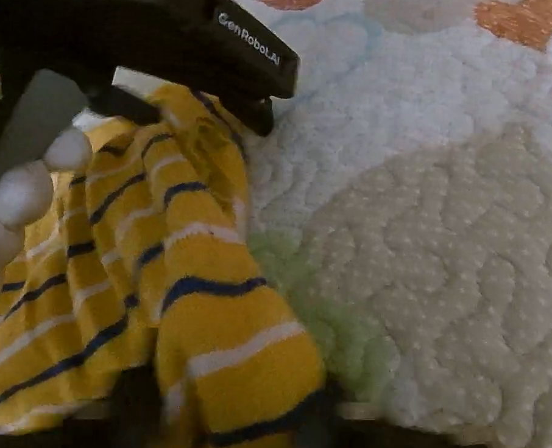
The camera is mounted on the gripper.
Distance between the spot at pixel 425,87 and the spot at pixel 407,357 please
a) 115 mm b) 69 mm
Answer: a) 115 mm
Is it the case that the spot at pixel 295,8 lies farther from the camera than the spot at pixel 407,357?
a) Yes b) No
Answer: a) Yes
How far off is the spot at pixel 325,396 from whoever took this picture?
a) 88 mm b) 331 mm c) 213 mm d) 136 mm
Answer: a) 88 mm
What's the depth of the spot at pixel 241,405 in this frame?
a) 179 mm b) 87 mm c) 370 mm
Answer: b) 87 mm
